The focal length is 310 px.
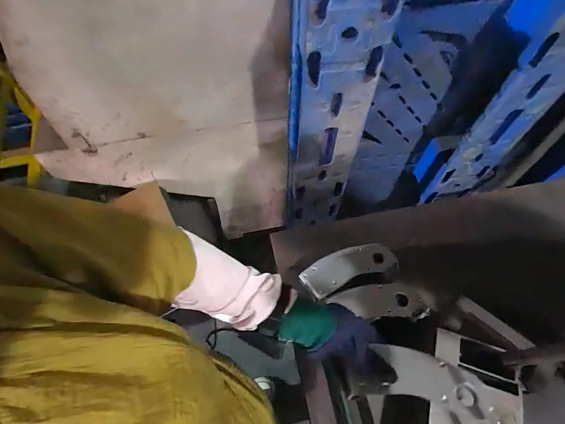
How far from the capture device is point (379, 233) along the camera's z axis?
70.9cm

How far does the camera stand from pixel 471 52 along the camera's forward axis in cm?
69.1

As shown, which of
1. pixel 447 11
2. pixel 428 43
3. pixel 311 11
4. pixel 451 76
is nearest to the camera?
pixel 311 11

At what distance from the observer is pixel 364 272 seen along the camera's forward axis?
0.591 m

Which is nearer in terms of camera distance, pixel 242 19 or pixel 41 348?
pixel 41 348

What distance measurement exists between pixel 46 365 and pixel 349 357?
1.105ft

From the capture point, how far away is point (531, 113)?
2.300ft

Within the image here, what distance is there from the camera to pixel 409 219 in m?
0.709

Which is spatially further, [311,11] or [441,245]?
[441,245]

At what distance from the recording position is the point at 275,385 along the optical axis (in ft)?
3.893

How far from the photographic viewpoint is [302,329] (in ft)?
1.376

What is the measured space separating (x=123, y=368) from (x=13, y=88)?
1.214 m

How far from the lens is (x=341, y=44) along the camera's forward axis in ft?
1.691

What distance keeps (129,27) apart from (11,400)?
2.259 ft

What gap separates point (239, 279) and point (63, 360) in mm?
236

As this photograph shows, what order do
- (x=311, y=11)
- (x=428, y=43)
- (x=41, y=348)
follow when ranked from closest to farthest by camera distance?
(x=41, y=348)
(x=311, y=11)
(x=428, y=43)

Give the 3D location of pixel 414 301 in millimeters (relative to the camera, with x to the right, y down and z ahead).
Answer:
(225, 152, 533)

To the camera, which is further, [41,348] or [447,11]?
[447,11]

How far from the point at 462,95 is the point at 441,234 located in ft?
1.244

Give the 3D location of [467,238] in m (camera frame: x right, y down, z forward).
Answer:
(0.391, 0.057, 0.662)

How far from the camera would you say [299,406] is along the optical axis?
1.142 meters

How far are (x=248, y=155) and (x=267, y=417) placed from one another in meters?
0.716

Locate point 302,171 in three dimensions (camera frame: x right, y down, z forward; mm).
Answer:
(52, -103, 803)
